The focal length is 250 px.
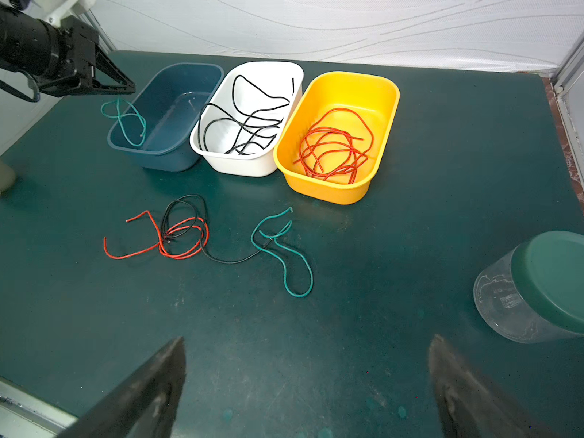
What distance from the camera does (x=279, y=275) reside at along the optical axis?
1.179ft

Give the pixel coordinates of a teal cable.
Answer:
[122,117]

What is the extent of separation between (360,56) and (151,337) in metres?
0.67

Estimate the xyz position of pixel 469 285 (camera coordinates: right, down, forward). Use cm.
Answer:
(23.0, 8.0, 30.8)

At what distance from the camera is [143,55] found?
0.74 m

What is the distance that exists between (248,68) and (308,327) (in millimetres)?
486

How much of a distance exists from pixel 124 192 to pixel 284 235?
331 millimetres

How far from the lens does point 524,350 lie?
267mm

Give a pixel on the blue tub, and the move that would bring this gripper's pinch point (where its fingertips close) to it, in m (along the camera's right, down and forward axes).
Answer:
(168, 154), offset (-0.215, -0.152, 0.335)

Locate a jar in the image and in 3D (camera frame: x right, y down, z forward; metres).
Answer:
(578,280), at (0.242, 0.049, 0.194)

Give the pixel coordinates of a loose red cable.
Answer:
[165,253]

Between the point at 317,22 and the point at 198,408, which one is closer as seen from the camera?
the point at 198,408

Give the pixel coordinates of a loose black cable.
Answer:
[224, 261]

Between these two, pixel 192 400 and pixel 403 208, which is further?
pixel 403 208

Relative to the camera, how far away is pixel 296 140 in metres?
0.44

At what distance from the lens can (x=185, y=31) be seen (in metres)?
0.67

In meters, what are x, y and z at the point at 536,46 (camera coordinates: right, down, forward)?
(0.489, -0.326, 0.452)

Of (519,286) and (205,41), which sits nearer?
(519,286)

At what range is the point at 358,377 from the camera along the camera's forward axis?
28.6 centimetres

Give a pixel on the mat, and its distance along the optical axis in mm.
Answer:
[438,227], 351 mm

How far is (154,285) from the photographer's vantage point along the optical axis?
1.266 ft

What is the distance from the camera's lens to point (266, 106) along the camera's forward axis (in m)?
0.54

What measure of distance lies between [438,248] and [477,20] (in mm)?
452
